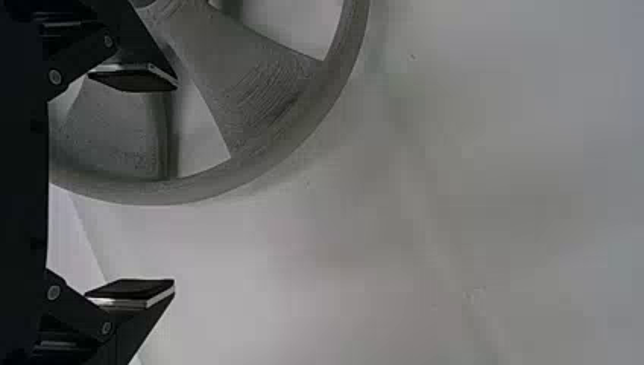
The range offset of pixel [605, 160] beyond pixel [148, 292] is 94 mm.
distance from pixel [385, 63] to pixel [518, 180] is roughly 124 mm
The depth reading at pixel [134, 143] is 238 mm.
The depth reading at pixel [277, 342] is 245 mm.
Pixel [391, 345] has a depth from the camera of 234 mm.
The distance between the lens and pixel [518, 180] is 224 mm.
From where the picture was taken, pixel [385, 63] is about 237 mm away.
